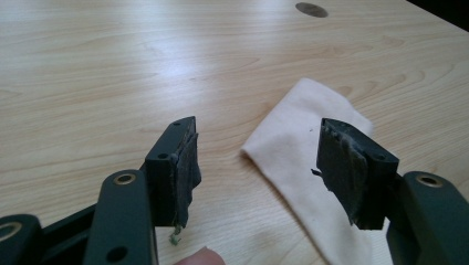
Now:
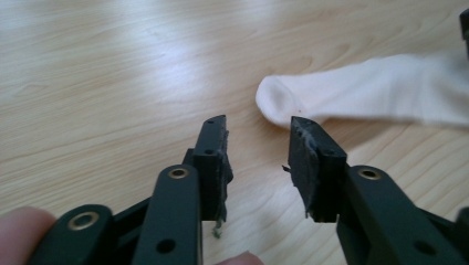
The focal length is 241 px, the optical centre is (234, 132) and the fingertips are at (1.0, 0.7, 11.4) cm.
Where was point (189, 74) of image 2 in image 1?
[179, 100]
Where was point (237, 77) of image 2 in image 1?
[230, 110]
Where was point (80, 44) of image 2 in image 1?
[68, 50]
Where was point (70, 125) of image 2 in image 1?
[35, 144]
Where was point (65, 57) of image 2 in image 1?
[48, 63]
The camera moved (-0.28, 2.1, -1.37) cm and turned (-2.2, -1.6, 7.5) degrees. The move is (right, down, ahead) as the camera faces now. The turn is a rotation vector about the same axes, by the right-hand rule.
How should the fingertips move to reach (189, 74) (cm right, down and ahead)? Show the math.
Same point in image 1: (179, 100)
Lens distortion: small
With the camera's turn undone = (179, 100) rotated by (2.2, 1.6, -7.5) degrees = (181, 98)
Shift in y = 98 − 74 = 24 px
Pixels from centre = 98 − 132 = -34 px
Depth = (focal length × move down − pixels from centre × move ahead) / shift = (241 × 2.1 − (-34) × (-1.37)) / 24 = (506.1 − 46.58) / 24 = 459.52 / 24 = 19.1 cm
Right of the camera = (x − centre x) × depth / focal length = (189 − 234) × 19.1 / 241 = -3.6 cm
Down from the camera = (y − centre y) × depth / focal length = (74 − 132) × 19.1 / 241 = -4.6 cm
From the fingertips = (right, down, depth) − fingertips = (-3.6, -4.6, 19.1) − (1.0, 0.7, 11.4) = (-4.6, -5.3, 7.7) cm
Is that point where the fingertips would close? no
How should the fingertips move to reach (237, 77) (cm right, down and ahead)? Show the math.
Same point in image 1: (230, 110)
Lens distortion: small
With the camera's turn undone = (230, 110) rotated by (2.2, 1.6, -7.5) degrees = (233, 101)
Shift in y = 101 − 77 = 24 px
Pixels from centre = 101 − 132 = -31 px
Depth = (focal length × move down − pixels from centre × move ahead) / shift = (241 × 2.1 − (-31) × (-1.37)) / 24 = (506.1 − 42.47) / 24 = 463.63 / 24 = 19.3 cm
Right of the camera = (x − centre x) × depth / focal length = (237 − 234) × 19.3 / 241 = 0.2 cm
Down from the camera = (y − centre y) × depth / focal length = (77 − 132) × 19.3 / 241 = -4.4 cm
From the fingertips = (right, down, depth) − fingertips = (0.2, -4.4, 19.3) − (1.0, 0.7, 11.4) = (-0.8, -5.1, 7.9) cm
Is that point where the fingertips would close? no
